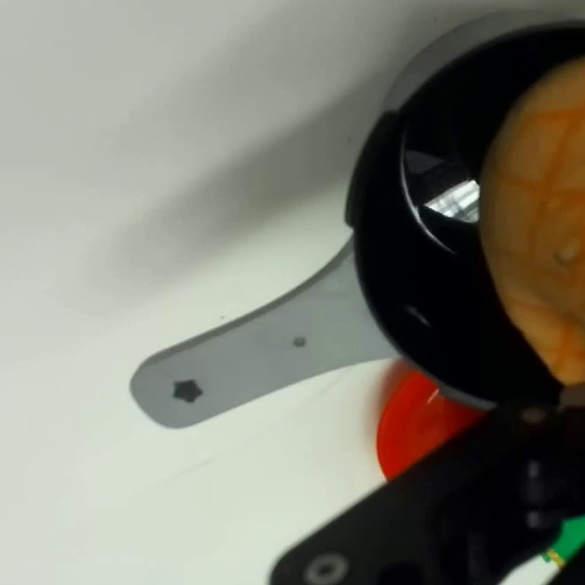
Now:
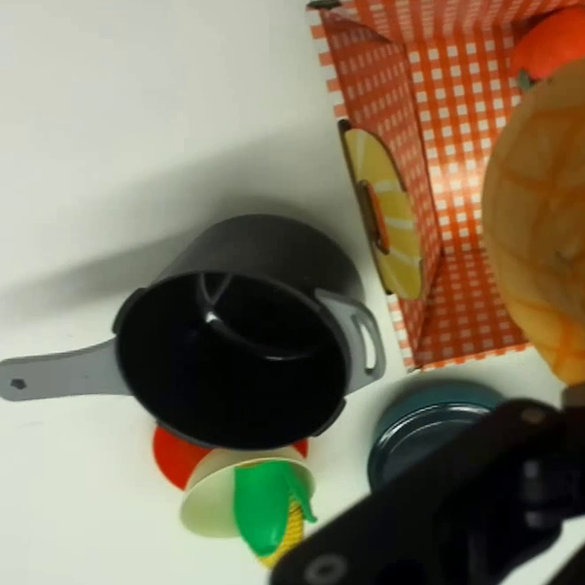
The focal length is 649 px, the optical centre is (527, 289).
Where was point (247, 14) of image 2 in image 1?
out of view
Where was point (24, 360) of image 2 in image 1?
[191, 343]
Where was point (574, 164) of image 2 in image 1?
moved
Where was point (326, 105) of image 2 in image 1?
out of view
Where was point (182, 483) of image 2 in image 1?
hidden
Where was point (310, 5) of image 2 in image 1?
out of view
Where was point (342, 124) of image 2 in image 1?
out of view
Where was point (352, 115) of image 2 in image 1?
out of view
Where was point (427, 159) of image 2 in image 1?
out of view
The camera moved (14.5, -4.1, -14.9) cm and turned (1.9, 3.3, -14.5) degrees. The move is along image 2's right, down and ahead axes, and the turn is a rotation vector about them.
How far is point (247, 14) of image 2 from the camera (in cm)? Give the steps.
In image 1: out of view, so can't triangulate
Depth by eye ~ 34.0 cm
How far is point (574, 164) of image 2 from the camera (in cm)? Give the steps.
In image 1: it moved, so can't triangulate
Depth by eye ~ 13.8 cm
